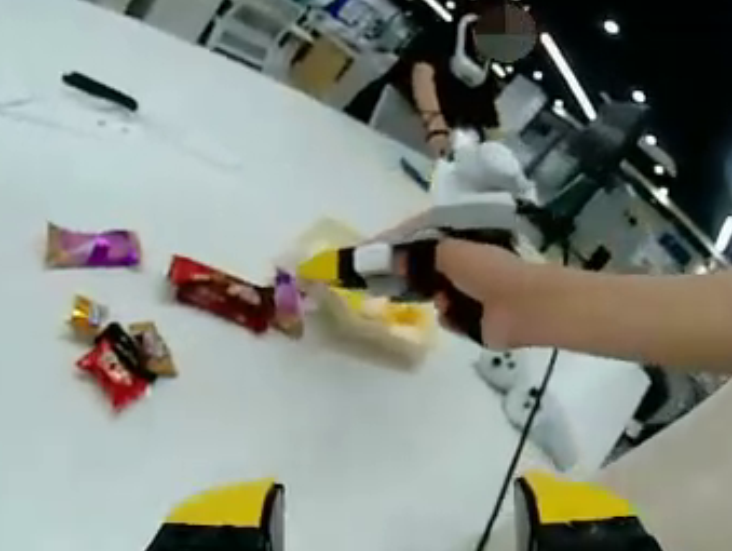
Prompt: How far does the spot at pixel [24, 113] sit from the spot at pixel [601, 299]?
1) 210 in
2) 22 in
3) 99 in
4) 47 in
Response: 2

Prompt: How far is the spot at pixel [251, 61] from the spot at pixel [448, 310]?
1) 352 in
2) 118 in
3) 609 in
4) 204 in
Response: 2

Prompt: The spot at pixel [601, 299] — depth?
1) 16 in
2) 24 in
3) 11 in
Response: 3

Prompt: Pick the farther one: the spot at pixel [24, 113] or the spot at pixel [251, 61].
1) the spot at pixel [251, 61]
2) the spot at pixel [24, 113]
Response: 1

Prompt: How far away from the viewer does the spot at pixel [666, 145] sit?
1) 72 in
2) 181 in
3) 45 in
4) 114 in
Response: 2

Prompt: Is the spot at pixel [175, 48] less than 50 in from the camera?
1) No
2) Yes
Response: 2

